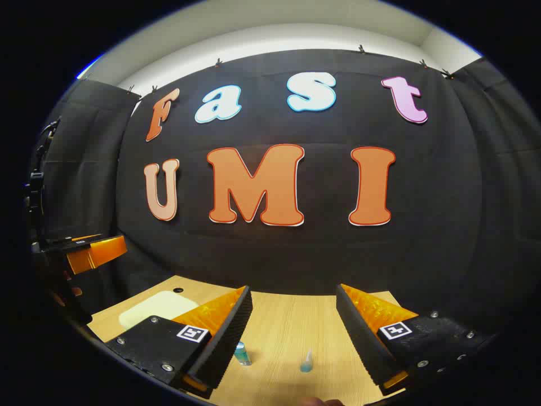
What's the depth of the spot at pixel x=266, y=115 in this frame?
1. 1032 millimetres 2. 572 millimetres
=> 2
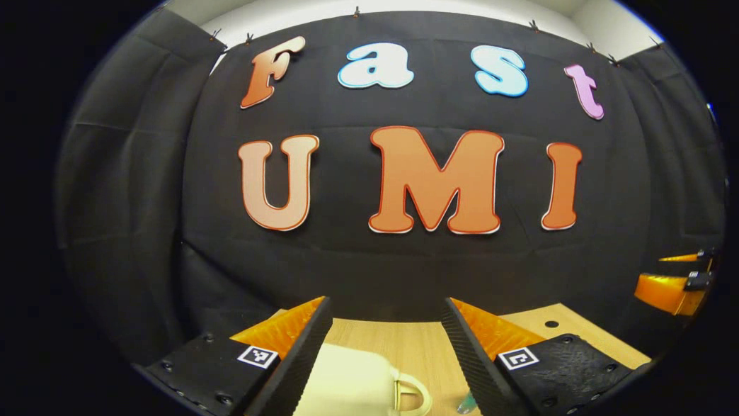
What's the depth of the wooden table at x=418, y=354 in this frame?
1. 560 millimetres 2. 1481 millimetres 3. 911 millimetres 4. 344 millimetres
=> 1
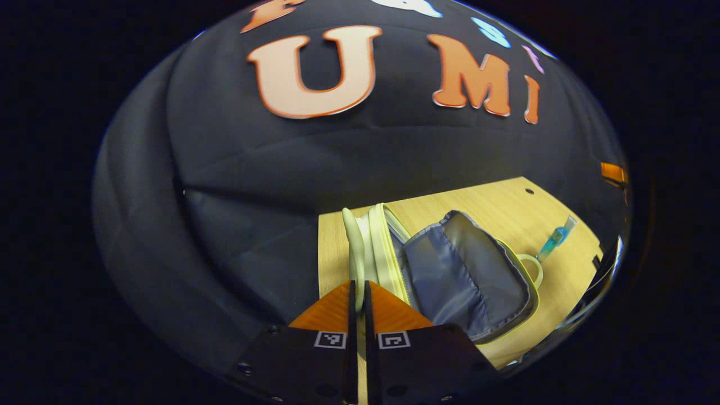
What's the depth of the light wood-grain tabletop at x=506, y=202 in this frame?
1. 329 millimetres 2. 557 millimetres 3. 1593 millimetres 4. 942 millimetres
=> 2
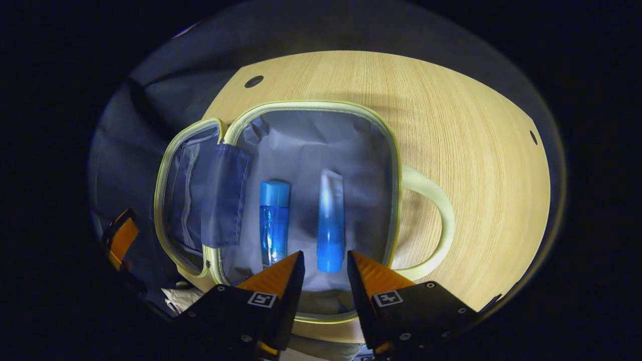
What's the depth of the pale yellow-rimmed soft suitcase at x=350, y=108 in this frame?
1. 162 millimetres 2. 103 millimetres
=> 1
